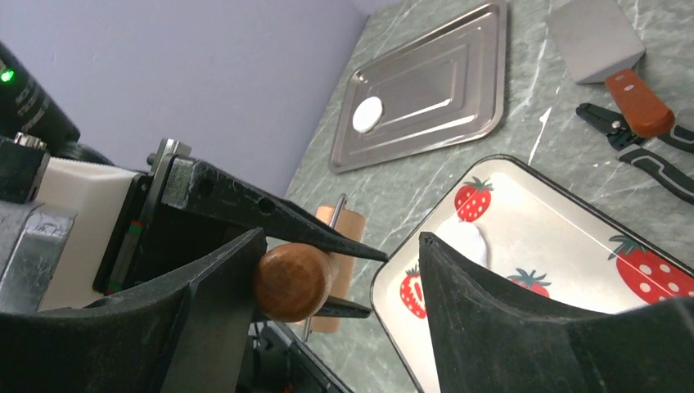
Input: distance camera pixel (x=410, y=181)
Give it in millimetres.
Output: It's roughly 549 mm from the lens.
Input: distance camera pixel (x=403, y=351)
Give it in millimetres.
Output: It's roughly 437 mm from the lens.
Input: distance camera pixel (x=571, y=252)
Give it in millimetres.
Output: It's roughly 353 mm from the lens.
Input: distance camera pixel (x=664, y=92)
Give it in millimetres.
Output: It's roughly 354 mm from the lens.
